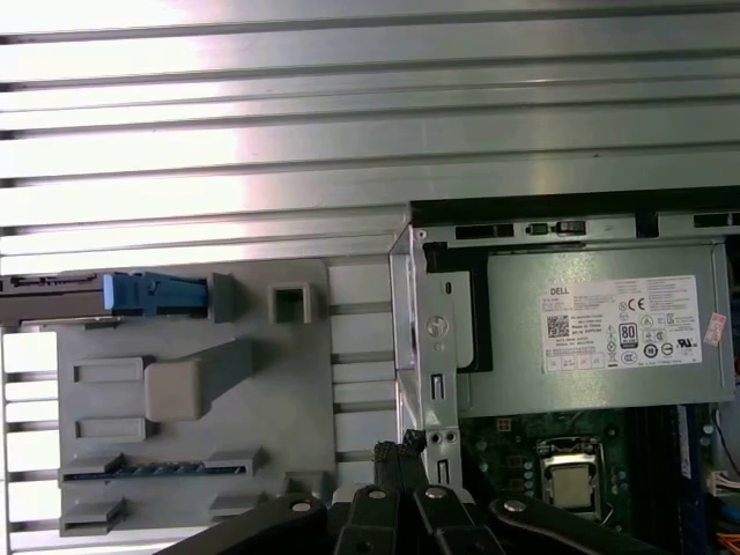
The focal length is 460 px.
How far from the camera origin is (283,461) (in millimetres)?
363

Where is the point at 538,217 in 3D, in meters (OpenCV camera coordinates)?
(0.076, -0.029, 0.207)

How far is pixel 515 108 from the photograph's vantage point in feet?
1.246

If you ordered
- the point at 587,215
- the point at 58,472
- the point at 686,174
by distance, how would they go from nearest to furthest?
1. the point at 587,215
2. the point at 58,472
3. the point at 686,174

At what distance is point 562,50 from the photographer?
1.250ft

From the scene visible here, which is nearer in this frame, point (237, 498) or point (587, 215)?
point (587, 215)

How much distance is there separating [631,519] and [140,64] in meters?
0.539

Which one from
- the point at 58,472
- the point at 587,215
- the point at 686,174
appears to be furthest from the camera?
the point at 686,174

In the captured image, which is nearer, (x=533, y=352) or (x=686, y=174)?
(x=533, y=352)

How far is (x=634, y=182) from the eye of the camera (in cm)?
38.0

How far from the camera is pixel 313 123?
377 mm

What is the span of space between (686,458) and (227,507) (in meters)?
0.343

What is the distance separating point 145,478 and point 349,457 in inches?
6.15

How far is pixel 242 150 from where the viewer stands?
37.6cm

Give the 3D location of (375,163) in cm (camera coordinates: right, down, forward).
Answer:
(0.4, -9.8, 37.7)

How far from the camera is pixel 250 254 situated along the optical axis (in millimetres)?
373

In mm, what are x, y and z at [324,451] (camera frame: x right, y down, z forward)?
(-37, 135, 364)

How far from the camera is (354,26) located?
37.9 cm

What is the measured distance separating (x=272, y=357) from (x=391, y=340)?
97mm

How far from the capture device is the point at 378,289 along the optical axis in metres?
0.374

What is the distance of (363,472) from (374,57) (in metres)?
0.341

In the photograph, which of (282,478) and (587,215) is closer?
(587,215)

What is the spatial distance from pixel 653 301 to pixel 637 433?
18.9 centimetres
